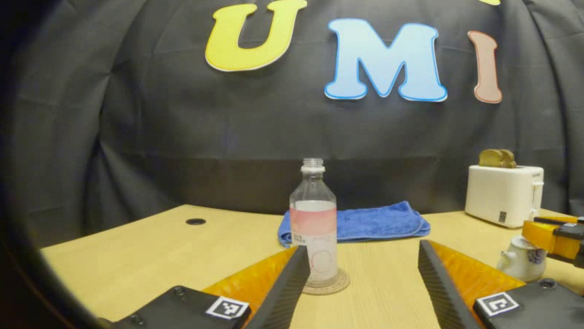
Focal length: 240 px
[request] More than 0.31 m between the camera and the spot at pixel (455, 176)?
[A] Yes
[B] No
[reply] [A]
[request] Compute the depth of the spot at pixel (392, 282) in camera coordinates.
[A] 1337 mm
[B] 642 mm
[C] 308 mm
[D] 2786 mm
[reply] [C]
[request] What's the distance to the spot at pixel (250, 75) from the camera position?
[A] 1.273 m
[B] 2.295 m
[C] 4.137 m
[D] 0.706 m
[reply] [D]
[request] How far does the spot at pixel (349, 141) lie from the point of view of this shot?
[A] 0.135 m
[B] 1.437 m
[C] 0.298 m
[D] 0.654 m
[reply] [D]
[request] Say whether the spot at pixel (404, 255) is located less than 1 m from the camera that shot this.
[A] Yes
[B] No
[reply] [A]
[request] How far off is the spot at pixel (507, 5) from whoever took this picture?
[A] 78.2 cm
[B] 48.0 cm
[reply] [B]
